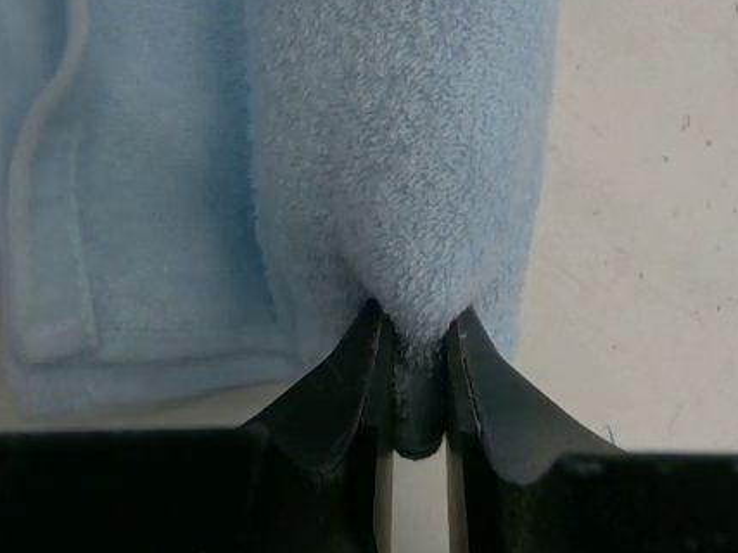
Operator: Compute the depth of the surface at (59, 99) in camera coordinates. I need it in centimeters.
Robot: 16.0
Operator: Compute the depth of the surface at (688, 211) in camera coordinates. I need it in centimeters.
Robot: 26.5
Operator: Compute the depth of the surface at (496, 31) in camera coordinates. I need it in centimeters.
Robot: 12.7
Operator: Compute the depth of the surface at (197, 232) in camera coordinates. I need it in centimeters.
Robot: 17.5
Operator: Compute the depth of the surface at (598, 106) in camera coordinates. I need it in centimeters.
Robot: 24.5
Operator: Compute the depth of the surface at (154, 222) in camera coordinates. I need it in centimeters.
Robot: 17.1
